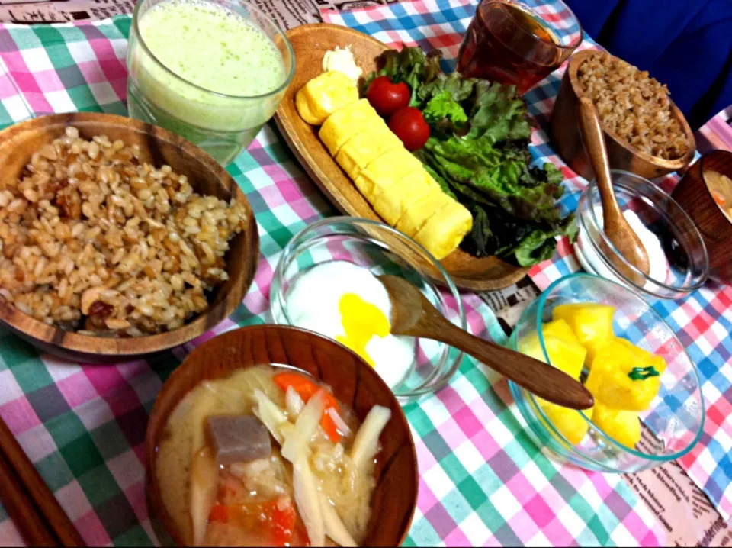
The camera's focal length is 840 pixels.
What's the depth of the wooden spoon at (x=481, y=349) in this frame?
Approximately 40.3 centimeters
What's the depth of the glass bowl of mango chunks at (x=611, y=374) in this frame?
Approximately 43.5 centimeters
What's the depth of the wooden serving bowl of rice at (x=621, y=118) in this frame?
Approximately 58.0 centimeters
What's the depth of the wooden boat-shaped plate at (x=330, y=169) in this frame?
Approximately 48.9 centimeters
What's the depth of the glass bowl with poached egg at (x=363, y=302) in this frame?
Approximately 41.8 centimeters
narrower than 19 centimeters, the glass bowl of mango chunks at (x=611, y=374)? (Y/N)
Y
